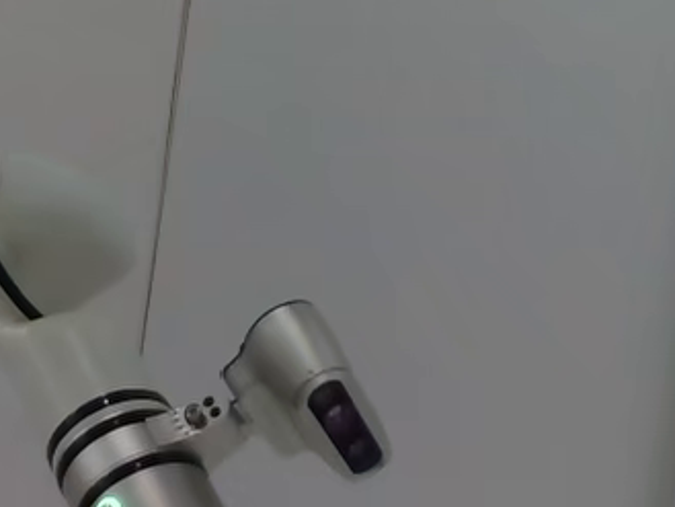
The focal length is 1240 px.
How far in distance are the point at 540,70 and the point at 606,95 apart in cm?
4.5

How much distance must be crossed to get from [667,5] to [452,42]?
0.136 m

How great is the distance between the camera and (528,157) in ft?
2.584

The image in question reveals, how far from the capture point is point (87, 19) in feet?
2.399

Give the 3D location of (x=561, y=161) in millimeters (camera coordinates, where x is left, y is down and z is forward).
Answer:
(-137, -56, 792)

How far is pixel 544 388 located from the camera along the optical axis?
0.795 metres

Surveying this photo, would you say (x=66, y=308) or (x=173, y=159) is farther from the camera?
(x=173, y=159)

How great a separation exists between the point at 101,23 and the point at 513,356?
324 mm

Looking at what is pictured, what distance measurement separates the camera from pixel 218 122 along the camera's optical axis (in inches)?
29.46

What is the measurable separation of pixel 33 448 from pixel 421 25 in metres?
0.347

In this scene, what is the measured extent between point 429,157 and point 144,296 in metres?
0.194

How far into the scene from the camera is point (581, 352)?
0.798 m

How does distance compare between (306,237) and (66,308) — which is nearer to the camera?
(66,308)

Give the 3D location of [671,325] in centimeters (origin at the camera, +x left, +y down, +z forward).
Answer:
(-21.0, 4.6, 80.9)

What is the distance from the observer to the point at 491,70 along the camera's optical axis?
78.1 cm

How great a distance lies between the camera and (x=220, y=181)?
750 millimetres

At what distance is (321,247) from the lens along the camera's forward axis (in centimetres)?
76.4

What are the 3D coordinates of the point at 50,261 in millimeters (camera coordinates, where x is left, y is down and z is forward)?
(121, 3, 518)

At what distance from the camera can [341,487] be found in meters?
0.771

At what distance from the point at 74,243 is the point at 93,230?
10 mm

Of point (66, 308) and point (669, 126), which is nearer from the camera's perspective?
point (66, 308)
